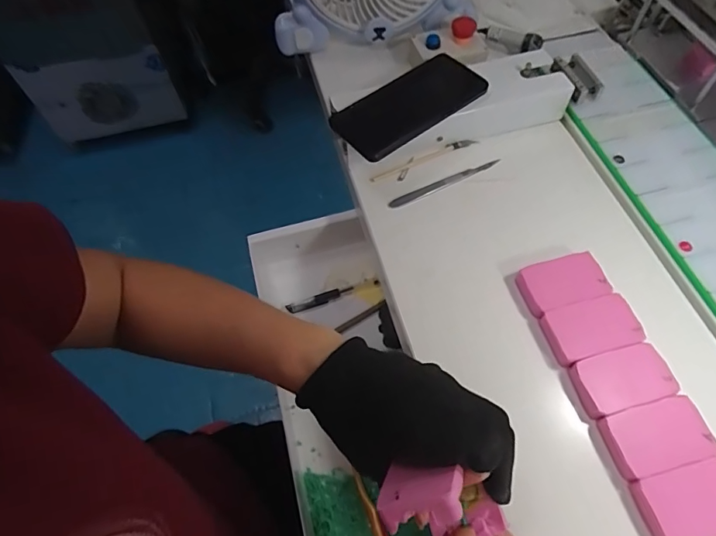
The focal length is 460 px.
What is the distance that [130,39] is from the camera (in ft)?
4.348

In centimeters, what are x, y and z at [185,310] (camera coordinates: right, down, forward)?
(-12.6, 3.1, 33.6)

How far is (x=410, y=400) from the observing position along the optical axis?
0.982ft

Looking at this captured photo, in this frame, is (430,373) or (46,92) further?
(46,92)

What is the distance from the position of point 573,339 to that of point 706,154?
281 millimetres

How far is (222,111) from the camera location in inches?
60.44

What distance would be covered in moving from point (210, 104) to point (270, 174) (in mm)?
301

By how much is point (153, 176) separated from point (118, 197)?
16.0cm

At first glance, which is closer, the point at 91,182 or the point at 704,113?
the point at 704,113

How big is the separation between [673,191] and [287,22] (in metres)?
0.479

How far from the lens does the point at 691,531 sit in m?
0.311

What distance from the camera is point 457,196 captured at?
1.593 ft

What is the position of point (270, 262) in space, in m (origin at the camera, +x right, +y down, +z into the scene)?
(-0.107, -0.007, 0.563)

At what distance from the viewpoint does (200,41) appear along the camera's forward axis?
1374mm

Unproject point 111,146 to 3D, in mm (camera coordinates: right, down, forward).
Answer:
(-836, -415, 1569)

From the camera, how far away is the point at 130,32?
4.304 ft

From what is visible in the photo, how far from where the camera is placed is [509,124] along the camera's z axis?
52.1 centimetres

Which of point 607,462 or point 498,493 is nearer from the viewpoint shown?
point 498,493

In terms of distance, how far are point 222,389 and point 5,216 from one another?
911 mm

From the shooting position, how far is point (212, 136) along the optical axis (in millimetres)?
1571

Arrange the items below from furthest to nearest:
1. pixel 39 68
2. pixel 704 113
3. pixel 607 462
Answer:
pixel 39 68 → pixel 704 113 → pixel 607 462

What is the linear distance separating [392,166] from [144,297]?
28.3 cm

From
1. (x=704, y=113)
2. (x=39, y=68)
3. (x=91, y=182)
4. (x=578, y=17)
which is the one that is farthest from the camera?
(x=91, y=182)
